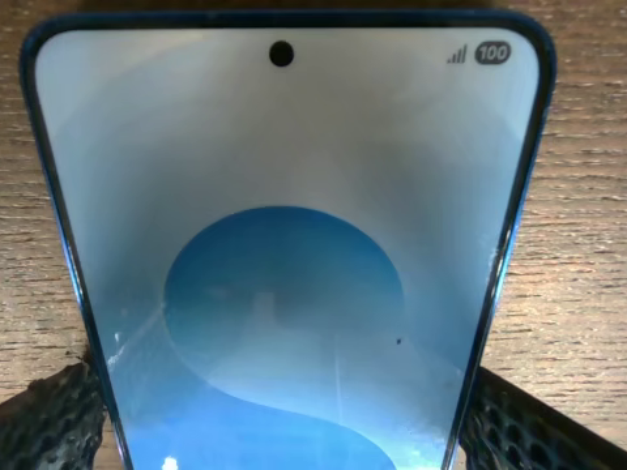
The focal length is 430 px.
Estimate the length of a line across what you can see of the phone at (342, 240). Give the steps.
Real size ≈ 7.5 cm
Edges: (63, 240), (512, 240)
Size in pixels = 512 - 63 = 449 px
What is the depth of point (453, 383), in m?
0.082
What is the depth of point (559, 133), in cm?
7.1
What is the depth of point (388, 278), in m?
0.072
